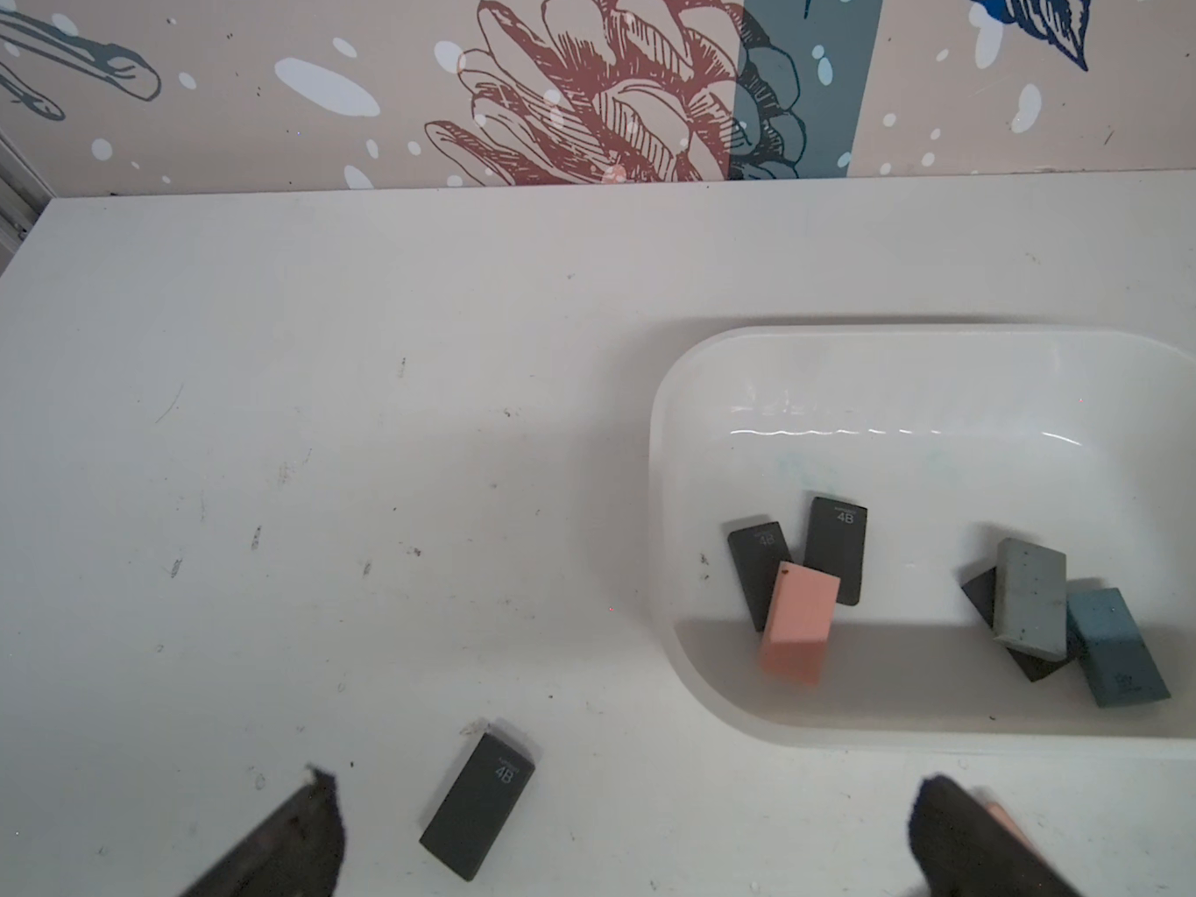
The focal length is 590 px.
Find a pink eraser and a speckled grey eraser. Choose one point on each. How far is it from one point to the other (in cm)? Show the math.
Pink eraser: pixel (804, 589), depth ~ 25.2 cm
Speckled grey eraser: pixel (1032, 568), depth ~ 25.6 cm
Difference in the image plane ~ 10.0 cm
Depth difference = 25.6 - 25.2 = 0.4 cm
Distance = sqrt(difference in the image plane**2 + depth difference**2) = sqrt(10.0**2 + 0.4**2) = 10.0 cm
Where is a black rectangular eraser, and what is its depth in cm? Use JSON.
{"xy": [459, 835], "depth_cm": 23.2}
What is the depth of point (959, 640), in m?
0.26
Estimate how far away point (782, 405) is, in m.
0.30
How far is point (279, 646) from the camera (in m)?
0.28
